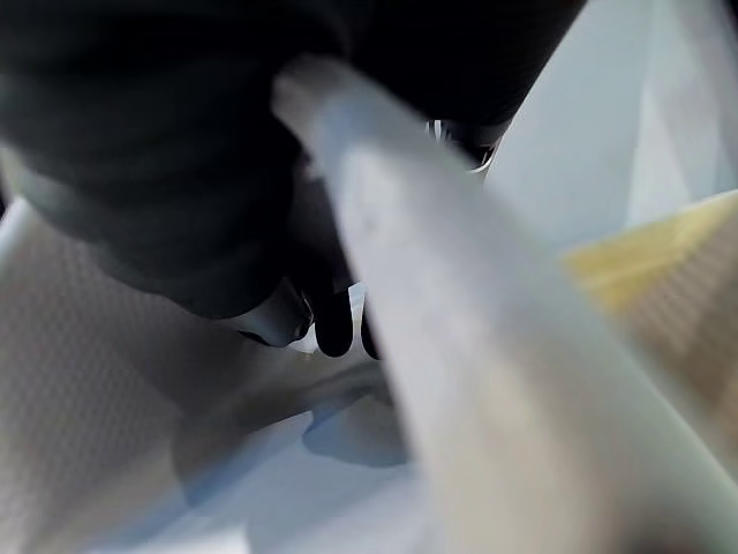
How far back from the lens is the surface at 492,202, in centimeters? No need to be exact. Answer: 6
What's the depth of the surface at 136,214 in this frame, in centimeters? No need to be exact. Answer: 6
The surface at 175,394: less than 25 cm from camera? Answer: Yes.
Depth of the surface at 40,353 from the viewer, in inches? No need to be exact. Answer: 3
